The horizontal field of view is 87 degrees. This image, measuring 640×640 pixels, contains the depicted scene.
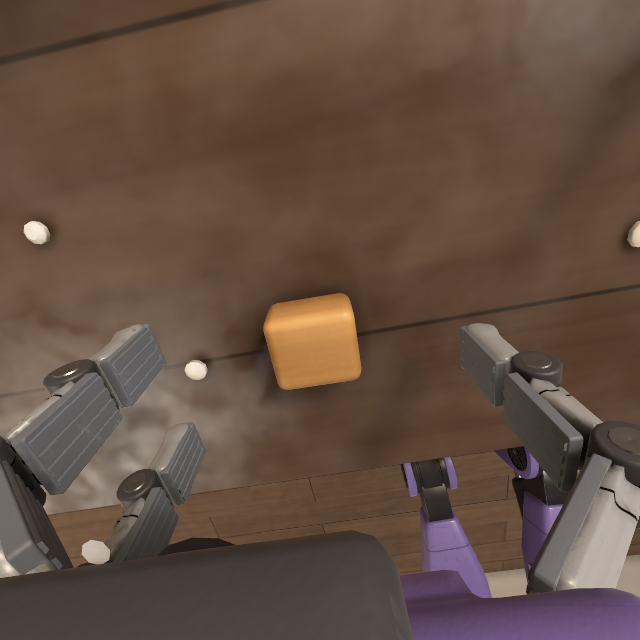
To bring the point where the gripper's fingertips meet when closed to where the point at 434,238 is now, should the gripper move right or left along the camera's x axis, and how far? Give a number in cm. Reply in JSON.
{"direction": "right", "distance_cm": 5.4}

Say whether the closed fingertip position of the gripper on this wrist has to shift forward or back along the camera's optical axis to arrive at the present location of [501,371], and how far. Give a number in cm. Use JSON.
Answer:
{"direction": "back", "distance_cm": 3.4}

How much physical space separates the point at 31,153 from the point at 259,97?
3.84 inches

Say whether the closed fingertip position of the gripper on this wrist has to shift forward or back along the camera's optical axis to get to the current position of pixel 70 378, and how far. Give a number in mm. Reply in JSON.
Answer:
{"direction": "back", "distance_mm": 47}

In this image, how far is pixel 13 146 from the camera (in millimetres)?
137

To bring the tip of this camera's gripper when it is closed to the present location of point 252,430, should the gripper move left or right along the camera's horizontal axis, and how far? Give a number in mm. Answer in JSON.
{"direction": "left", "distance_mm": 39}

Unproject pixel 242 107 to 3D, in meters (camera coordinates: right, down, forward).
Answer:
(-0.031, -0.084, 0.133)

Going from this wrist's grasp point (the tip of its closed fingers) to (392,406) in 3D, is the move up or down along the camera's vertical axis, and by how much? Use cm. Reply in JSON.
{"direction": "down", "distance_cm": 2.8}

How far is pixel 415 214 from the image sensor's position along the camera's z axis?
15.1 cm

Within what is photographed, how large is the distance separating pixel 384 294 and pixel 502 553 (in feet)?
6.148

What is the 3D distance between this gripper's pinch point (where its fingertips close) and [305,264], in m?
0.050

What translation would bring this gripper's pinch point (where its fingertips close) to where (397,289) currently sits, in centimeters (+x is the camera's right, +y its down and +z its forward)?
(4.0, -3.8, 1.3)

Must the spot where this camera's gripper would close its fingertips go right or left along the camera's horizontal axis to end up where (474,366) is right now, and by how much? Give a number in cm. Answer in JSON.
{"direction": "right", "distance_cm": 6.4}

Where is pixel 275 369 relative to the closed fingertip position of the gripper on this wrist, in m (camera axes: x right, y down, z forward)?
(-0.019, 0.000, 0.002)

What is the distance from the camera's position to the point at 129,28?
122mm

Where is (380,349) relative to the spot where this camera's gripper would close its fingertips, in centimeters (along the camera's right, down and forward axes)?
(3.4, -0.7, 2.8)

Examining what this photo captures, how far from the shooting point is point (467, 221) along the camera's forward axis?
15.2cm

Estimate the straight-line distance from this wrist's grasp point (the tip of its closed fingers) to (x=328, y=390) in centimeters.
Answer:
4.3

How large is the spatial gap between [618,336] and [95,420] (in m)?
0.241

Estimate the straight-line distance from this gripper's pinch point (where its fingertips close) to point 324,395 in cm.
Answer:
4.5
